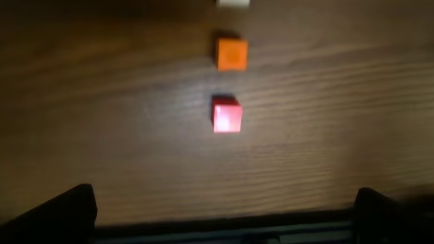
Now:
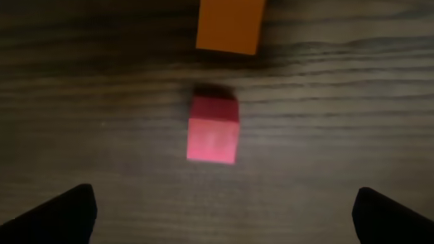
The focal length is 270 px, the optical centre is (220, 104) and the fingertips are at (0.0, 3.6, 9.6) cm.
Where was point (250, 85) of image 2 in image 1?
[243, 90]
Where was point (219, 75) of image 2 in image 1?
[225, 86]
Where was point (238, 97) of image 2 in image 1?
[237, 97]
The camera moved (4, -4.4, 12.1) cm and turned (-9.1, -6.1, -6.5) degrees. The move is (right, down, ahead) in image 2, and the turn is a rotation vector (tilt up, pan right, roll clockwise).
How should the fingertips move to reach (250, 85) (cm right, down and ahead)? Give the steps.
In image 1: (243, 90)
Lens distortion: small
Corrected for the turn = (243, 90) rotated by (9.1, 6.1, 6.5) degrees = (277, 50)
Shift in y = 50 - 85 = -35 px
Pixels from centre = 50 - 104 = -54 px
Depth = (focal length · move down - pixels from centre · move ahead) / shift = (270 · (-4.4) - (-54) · 12.1) / (-35) = (-1188 - (-653.4)) / (-35) = -534.6 / (-35) = 15.3 cm
Right of the camera = (x - centre x) · depth / focal length = (250 - 220) · 15.3 / 270 = 1.7 cm
Down from the camera = (y - centre y) · depth / focal length = (85 - 104) · 15.3 / 270 = -1.1 cm
Offset = (right, down, depth) - fingertips = (1.7, -1.1, 15.3) - (0.0, 3.6, 9.6) = (1.7, -4.7, 5.7) cm
If I closed now, would that point be between the fingertips? no
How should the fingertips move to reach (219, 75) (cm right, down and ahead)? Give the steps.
In image 1: (225, 86)
Lens distortion: small
Corrected for the turn = (225, 86) rotated by (9.1, 6.1, 6.5) degrees = (259, 44)
Shift in x = 259 - 219 = 40 px
Pixels from centre = 259 - 220 = 39 px
Depth = (focal length · move right - pixels from centre · move ahead) / shift = (270 · 4 - 39 · 12.1) / 40 = (1080 - 471.9) / 40 = 608.1 / 40 = 15.2 cm
Right of the camera = (x - centre x) · depth / focal length = (219 - 220) · 15.2 / 270 = -0.1 cm
Down from the camera = (y - centre y) · depth / focal length = (75 - 104) · 15.2 / 270 = -1.6 cm
Offset = (right, down, depth) - fingertips = (-0.1, -1.6, 15.2) - (0.0, 3.6, 9.6) = (-0.1, -5.2, 5.6) cm
If I closed now, would that point be between the fingertips? no
